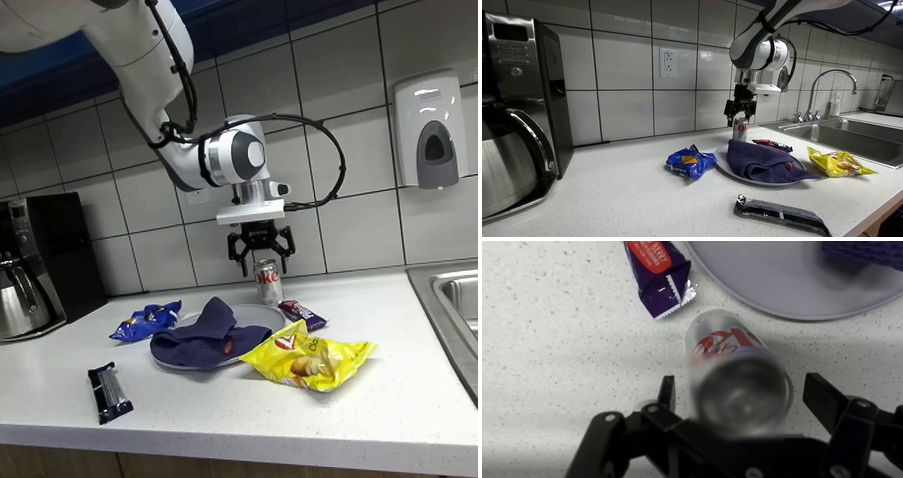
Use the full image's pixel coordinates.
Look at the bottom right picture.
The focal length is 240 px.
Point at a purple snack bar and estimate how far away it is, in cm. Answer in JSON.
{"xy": [661, 283], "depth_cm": 17.7}
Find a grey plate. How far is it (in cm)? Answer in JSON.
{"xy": [777, 297], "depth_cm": 20.2}
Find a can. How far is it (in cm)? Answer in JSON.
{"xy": [723, 336], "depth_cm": 15.1}
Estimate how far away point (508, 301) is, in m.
0.201
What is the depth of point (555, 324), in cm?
21.1
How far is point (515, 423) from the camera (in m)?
0.250
